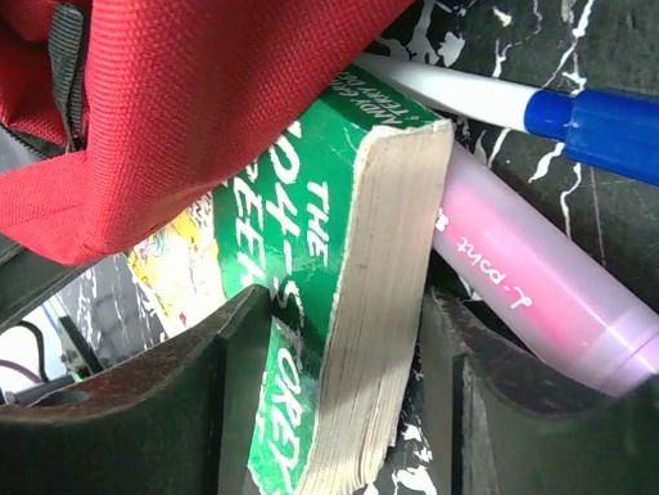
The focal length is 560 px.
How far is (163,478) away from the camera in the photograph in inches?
2.96

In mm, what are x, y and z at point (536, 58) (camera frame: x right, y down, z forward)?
(43, -39, 111)

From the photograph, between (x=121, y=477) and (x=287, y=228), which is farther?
(x=287, y=228)

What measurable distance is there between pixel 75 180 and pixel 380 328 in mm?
101

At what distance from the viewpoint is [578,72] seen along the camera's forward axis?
0.104 meters

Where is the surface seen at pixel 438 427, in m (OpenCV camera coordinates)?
(0.023, 0.038, 0.117)

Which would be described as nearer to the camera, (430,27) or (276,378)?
(430,27)

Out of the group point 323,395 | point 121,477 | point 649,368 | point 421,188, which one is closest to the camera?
point 121,477

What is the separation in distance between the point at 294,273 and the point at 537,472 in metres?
0.091

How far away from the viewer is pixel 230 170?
134mm

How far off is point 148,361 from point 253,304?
0.038m

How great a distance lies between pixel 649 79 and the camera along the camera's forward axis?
0.094m

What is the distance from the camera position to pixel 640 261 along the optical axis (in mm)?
104

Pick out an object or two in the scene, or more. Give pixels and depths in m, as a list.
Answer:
- book (366, 239): 0.116 m
- pink marker (546, 289): 0.105 m
- blue-capped pen (623, 135): 0.089 m
- bag (213, 45): 0.091 m

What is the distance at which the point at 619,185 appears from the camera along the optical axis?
0.103 m

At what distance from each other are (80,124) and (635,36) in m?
0.146

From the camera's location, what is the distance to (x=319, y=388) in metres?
0.140

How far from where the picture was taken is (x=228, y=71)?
0.324ft
